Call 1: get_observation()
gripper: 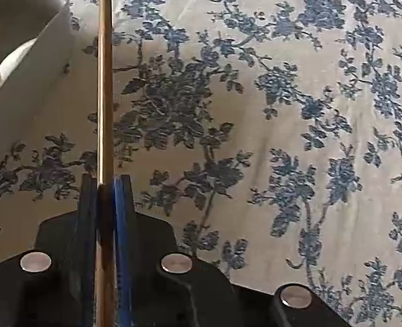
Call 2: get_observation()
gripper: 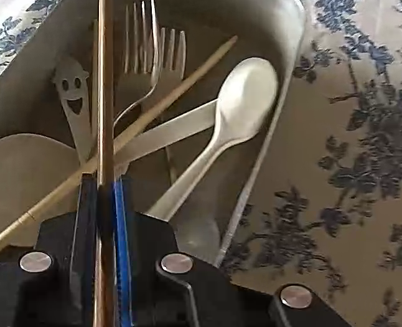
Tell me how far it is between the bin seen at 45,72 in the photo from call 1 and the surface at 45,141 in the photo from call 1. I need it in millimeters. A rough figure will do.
roughly 46 mm
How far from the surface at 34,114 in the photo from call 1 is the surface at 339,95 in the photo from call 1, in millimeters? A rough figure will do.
roughly 235 mm
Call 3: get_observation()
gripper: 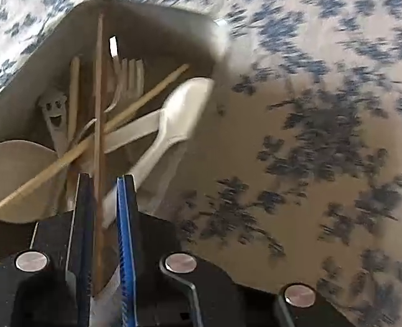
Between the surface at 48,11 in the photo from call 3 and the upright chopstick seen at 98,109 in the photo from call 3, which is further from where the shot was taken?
the surface at 48,11 in the photo from call 3
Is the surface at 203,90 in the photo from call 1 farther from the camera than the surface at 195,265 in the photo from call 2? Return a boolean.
true
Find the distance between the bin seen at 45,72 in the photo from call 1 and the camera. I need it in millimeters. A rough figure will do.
roughly 229 mm
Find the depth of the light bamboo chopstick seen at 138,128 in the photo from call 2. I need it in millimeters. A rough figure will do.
roughly 184 mm
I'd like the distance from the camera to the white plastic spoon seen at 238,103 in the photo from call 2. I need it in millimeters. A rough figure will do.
roughly 188 mm
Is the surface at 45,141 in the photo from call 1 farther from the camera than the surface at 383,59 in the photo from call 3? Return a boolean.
false
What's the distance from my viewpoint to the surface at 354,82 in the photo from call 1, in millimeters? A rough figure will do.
roughly 309 mm
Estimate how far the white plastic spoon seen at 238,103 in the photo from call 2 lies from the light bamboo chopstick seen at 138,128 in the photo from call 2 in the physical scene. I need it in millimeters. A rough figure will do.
roughly 50 mm
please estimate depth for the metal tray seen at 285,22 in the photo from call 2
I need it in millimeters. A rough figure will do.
roughly 197 mm
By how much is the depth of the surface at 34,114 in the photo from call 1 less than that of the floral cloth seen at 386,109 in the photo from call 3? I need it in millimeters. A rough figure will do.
40 mm
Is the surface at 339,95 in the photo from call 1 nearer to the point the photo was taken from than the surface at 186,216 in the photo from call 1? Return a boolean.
false
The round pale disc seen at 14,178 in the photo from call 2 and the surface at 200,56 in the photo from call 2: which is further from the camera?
the surface at 200,56 in the photo from call 2
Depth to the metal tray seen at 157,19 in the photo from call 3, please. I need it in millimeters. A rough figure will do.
roughly 264 mm
